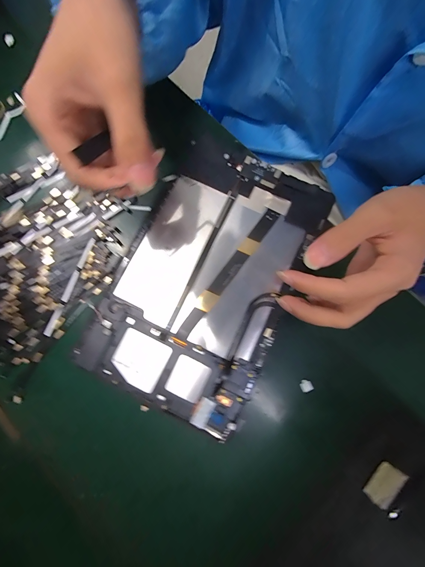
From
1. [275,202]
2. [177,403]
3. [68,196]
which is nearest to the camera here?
[177,403]

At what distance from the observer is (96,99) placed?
142mm

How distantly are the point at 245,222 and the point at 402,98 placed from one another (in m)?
0.176

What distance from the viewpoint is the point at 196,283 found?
0.748 feet

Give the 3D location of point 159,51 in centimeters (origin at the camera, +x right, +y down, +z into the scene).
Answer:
(-4.0, -17.5, 19.2)

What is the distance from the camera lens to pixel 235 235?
0.236 meters

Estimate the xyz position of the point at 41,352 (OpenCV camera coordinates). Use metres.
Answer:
(-0.164, 0.066, 0.244)

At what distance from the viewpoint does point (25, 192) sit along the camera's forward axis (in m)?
0.271

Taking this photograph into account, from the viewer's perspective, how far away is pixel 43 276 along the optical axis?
0.254m

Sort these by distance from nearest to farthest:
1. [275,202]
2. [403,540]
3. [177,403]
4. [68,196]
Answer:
[403,540], [177,403], [275,202], [68,196]

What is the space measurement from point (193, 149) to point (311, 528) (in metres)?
0.317

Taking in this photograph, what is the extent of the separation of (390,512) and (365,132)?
1.059 feet

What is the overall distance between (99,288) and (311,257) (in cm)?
19.7

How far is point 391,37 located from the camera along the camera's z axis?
7.74 inches

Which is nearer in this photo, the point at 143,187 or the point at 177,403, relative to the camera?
the point at 143,187

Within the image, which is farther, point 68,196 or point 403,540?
point 68,196

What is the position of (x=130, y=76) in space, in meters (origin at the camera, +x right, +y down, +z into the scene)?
(-0.044, -0.110, 0.135)

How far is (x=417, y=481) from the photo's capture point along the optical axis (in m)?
0.152

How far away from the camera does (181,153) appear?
0.242 m

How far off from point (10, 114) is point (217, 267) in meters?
0.295

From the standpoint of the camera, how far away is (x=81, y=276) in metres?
0.252

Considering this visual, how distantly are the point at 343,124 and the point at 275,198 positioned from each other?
0.120 meters

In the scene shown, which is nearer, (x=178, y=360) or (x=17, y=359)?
(x=178, y=360)
